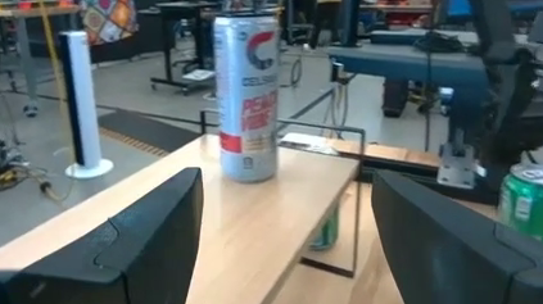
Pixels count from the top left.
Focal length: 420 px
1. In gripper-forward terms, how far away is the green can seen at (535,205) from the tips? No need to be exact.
Along where the gripper points, the separation between its tips and the green can seen at (535,205) is 277 millimetres.
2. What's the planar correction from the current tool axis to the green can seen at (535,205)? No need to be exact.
The lateral and vertical move bringing the gripper in line with the green can seen at (535,205) is 288 millimetres to the right and 182 millimetres down.
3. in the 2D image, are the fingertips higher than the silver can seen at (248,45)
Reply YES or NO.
NO.
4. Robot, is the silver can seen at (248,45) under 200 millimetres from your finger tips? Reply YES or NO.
NO.
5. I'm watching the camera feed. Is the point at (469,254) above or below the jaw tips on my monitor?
The point at (469,254) appears below the jaw tips in the frame.
